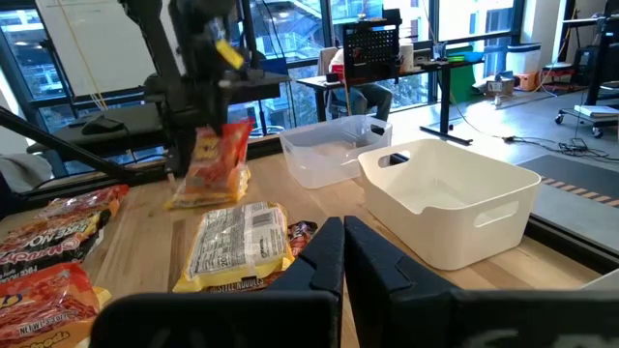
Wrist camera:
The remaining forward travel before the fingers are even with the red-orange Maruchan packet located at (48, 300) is 11.6 centimetres.
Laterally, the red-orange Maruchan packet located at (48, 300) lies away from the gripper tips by 24.1 centimetres to the left.
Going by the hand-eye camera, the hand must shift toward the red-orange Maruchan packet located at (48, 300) down.
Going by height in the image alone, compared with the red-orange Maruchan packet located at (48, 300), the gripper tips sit higher.
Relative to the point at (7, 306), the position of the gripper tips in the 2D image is higher.
